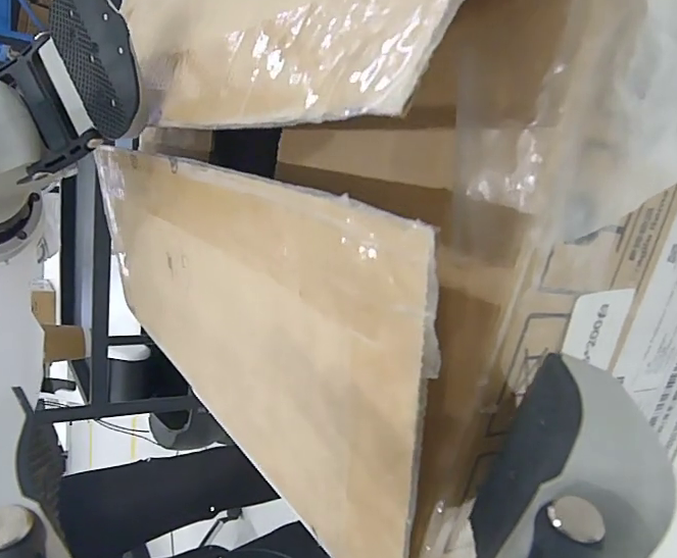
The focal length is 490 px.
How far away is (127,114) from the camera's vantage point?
0.20 metres

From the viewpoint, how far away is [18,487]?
0.255 ft

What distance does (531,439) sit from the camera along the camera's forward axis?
0.09 metres

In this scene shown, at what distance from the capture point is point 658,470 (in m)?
0.08

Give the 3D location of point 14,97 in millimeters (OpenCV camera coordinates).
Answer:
(-143, -80, 211)

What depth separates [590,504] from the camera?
8.0 centimetres

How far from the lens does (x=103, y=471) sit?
0.95 meters

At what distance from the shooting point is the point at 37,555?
66 millimetres

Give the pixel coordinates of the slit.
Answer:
(272,138)

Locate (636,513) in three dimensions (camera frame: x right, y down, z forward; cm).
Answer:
(4.9, 3.9, 8.0)

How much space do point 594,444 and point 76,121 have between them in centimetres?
22.7

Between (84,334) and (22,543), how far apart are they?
0.84 m

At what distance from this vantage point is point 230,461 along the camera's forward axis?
3.322 feet
